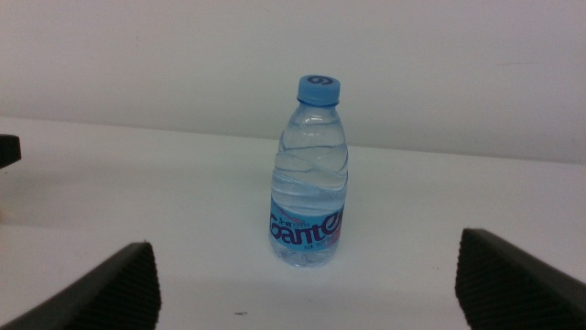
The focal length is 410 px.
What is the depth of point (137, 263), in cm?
11.0
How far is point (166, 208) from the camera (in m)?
0.441
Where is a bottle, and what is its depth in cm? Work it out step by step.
Pixel: (309, 172)
Edges: (275, 167), (346, 174)
Apparent size = sqrt((346 - 275)^2 + (174 - 167)^2) = 71 px
Actual size ≈ 5.9 cm
Distance = focal length * actual size / apparent size = 410 * 5.9 / 71 = 34.1 cm
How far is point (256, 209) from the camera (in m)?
0.455
